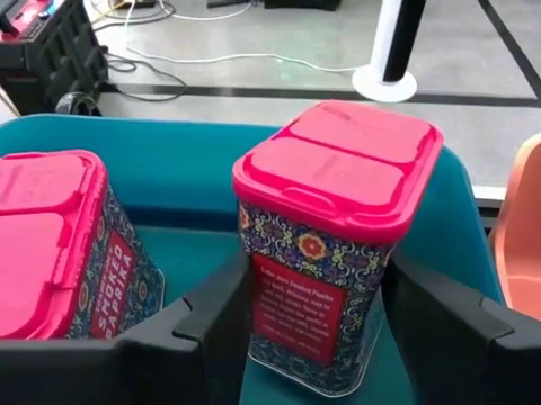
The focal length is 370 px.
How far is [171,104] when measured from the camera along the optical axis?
1672mm

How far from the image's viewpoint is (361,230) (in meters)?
0.08

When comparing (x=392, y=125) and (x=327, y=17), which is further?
(x=327, y=17)

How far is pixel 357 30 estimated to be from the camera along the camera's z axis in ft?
6.84

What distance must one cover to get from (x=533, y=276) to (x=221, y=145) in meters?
0.16

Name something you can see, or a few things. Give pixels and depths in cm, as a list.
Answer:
- teal tray (449, 214): 13.3 cm
- pink-lidded box (335, 243): 8.6 cm

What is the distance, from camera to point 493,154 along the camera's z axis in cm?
143.1

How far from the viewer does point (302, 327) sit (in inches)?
4.38

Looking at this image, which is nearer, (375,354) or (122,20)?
(375,354)

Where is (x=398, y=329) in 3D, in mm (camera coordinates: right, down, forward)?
(32, 32, 90)

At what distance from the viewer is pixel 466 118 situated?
157.8 centimetres

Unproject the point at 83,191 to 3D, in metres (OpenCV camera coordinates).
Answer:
(-0.054, -0.003, 0.107)

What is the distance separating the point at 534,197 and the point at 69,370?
6.23 inches

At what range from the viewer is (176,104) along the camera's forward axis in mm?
1672

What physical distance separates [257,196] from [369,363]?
0.10 m

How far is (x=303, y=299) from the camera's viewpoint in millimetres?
103

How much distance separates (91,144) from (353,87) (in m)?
1.73

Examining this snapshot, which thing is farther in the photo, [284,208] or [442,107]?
[442,107]
